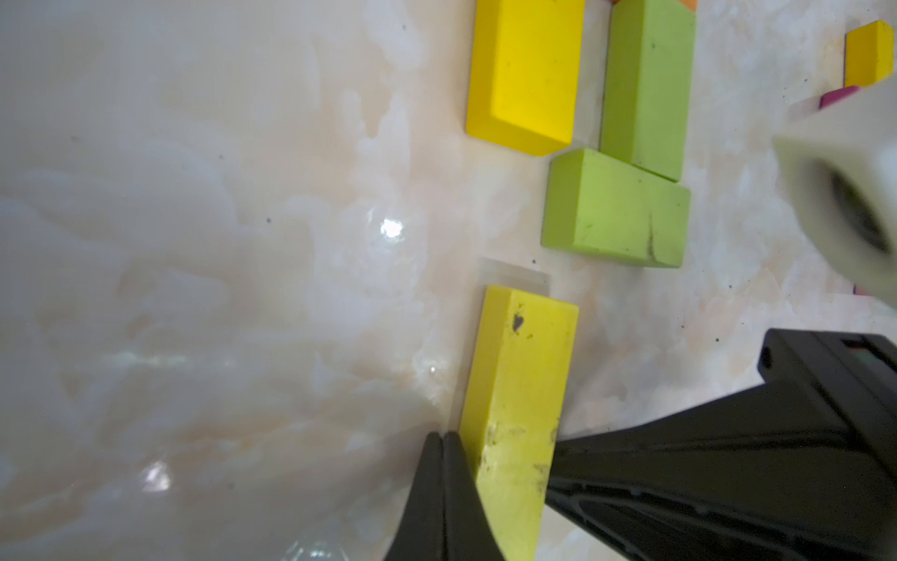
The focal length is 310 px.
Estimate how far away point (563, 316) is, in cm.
9.6
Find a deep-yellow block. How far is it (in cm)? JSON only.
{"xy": [524, 72], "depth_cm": 8.7}
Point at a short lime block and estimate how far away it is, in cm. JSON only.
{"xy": [617, 209], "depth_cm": 10.7}
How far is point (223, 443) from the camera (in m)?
0.075
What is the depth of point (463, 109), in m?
0.096
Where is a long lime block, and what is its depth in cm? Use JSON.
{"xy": [648, 87], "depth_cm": 11.1}
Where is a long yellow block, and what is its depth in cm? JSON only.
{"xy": [519, 389], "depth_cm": 9.1}
